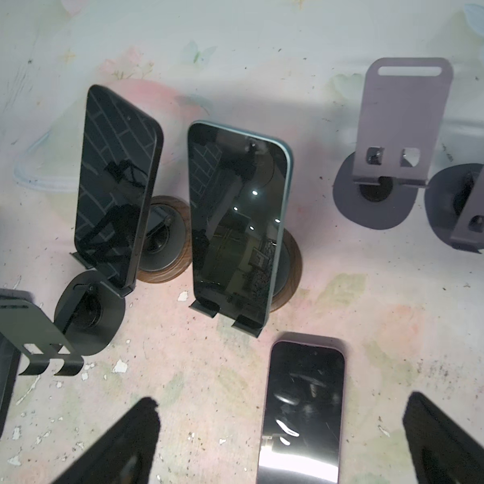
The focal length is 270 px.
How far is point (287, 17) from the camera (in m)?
0.346
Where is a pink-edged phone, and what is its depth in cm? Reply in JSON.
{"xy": [307, 370], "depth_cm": 25.5}
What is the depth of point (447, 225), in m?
0.272
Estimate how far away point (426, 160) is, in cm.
21.7
